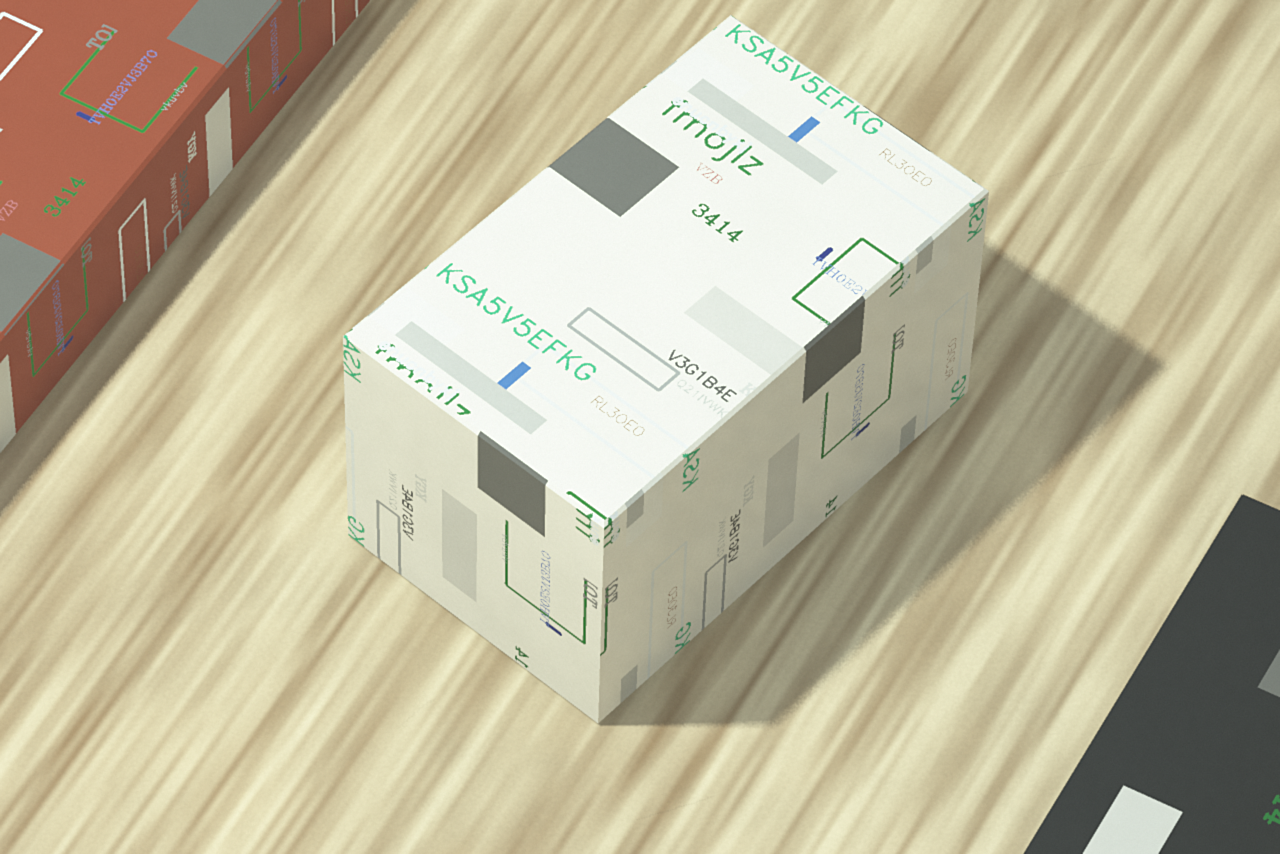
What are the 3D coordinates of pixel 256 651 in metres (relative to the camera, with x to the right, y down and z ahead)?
(-0.078, 0.046, 1.219)

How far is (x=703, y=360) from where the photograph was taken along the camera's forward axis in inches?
46.51

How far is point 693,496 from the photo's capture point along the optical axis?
46.51 inches

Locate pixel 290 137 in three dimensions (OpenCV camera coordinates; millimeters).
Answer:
(-76, -63, 1303)

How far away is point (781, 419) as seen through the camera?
119.4 centimetres

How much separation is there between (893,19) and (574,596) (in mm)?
204

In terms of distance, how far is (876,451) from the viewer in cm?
124.2

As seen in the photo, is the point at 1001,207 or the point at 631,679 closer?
the point at 631,679

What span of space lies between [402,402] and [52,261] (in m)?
0.095

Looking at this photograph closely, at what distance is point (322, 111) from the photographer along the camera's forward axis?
1308 mm

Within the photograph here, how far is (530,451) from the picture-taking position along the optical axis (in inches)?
45.92

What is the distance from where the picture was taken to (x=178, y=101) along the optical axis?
4.141 feet

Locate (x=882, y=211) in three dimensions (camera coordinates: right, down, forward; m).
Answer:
(0.049, -0.044, 1.206)

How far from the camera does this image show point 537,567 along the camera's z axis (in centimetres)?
118.6

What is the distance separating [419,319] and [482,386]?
0.069 feet

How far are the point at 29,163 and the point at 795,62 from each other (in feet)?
0.533

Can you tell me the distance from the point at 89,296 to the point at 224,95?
5.5 centimetres

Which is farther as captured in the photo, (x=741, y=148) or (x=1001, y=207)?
(x=1001, y=207)

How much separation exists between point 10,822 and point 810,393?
18.1 centimetres

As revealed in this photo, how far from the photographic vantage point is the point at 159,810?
1.194m

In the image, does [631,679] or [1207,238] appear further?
[1207,238]
